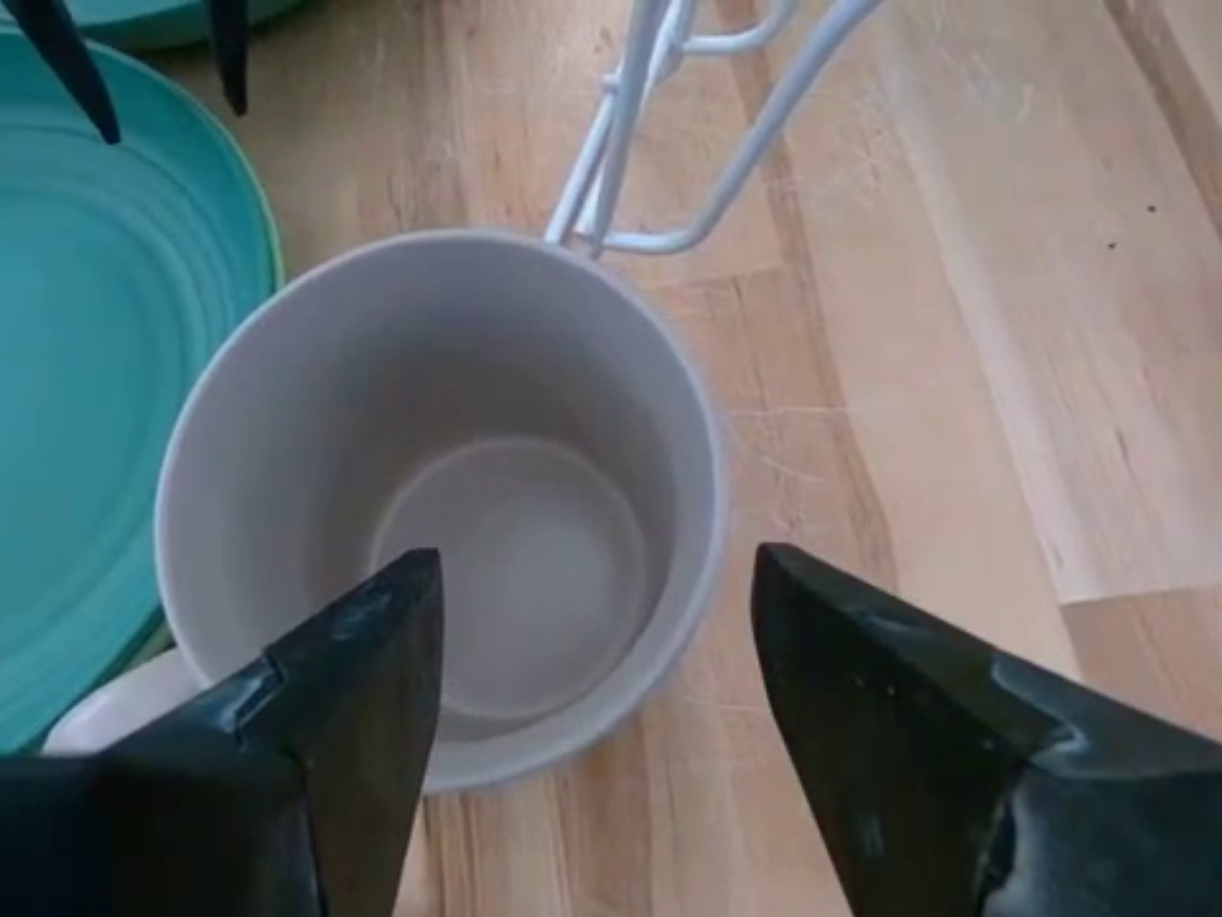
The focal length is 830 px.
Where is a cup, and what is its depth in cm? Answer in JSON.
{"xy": [449, 403], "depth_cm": 21.5}
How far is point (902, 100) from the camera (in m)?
0.27
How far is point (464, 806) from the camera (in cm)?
21.7
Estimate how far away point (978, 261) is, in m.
0.25
